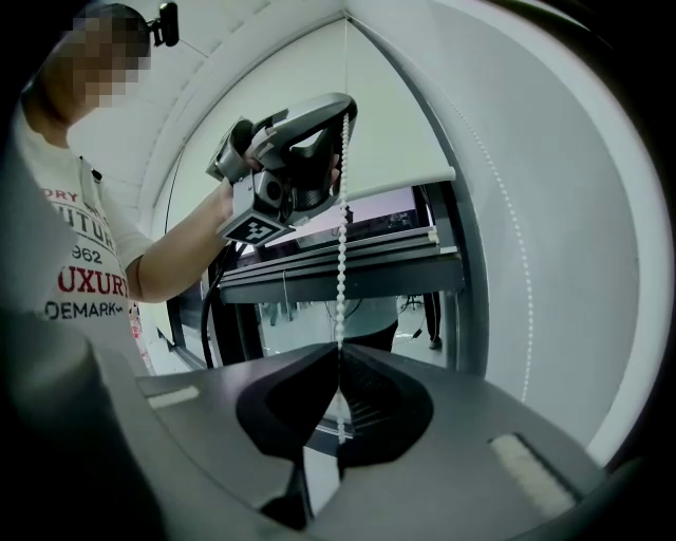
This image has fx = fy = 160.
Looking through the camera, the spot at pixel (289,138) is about 12.7 centimeters away.
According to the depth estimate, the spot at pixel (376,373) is 7.0 centimeters from the camera.
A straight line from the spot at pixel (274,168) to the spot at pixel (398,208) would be 27.0 centimeters long.
